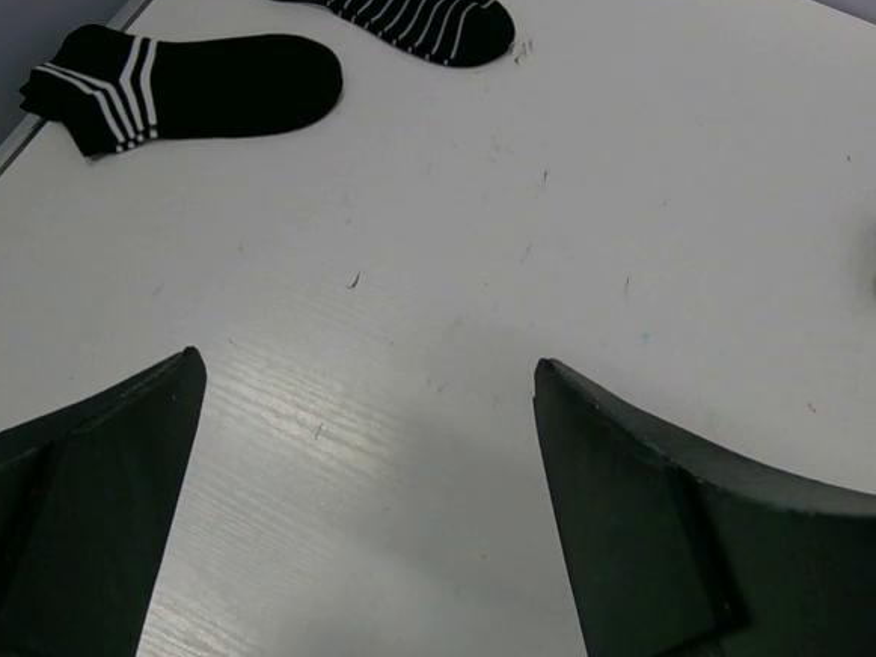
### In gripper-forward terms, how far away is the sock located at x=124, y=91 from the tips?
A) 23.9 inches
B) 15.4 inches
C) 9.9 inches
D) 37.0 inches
C) 9.9 inches

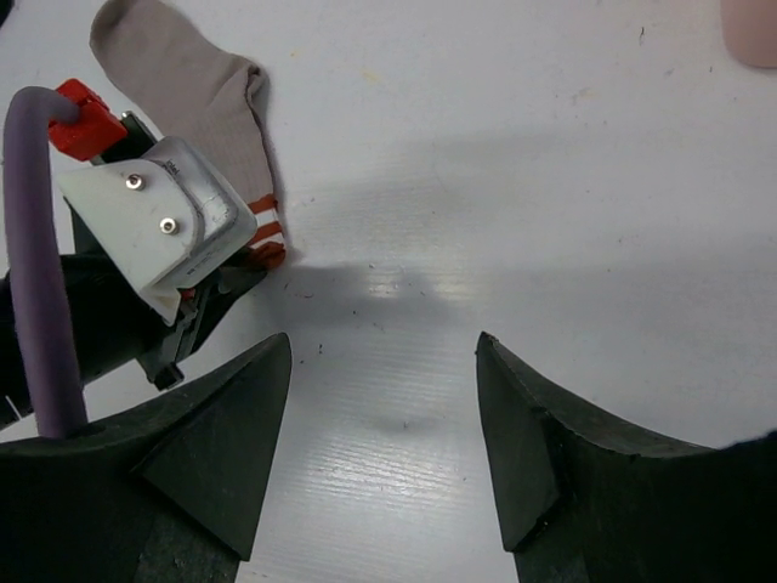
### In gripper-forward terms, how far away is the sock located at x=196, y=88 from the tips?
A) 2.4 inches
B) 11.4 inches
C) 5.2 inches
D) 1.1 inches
B) 11.4 inches

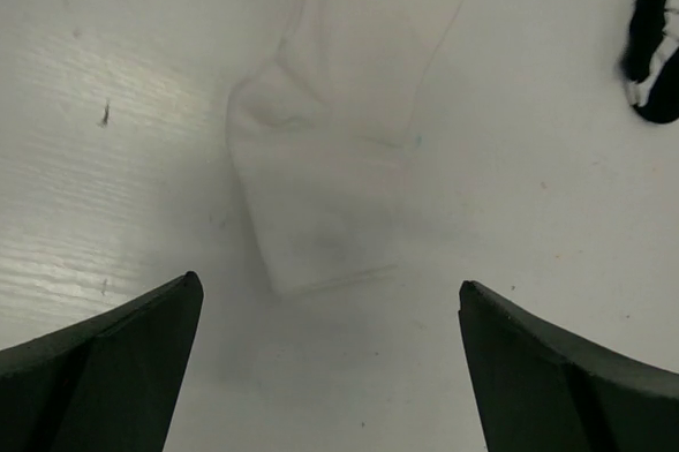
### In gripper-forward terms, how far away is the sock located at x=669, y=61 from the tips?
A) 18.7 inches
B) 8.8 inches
B) 8.8 inches

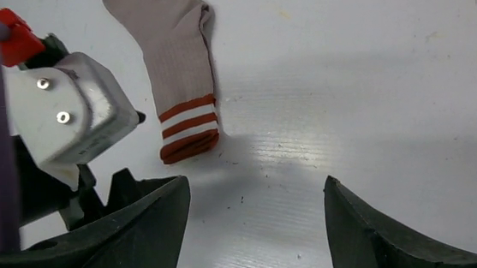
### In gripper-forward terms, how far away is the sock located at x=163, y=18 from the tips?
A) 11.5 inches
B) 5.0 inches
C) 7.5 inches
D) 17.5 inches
A) 11.5 inches

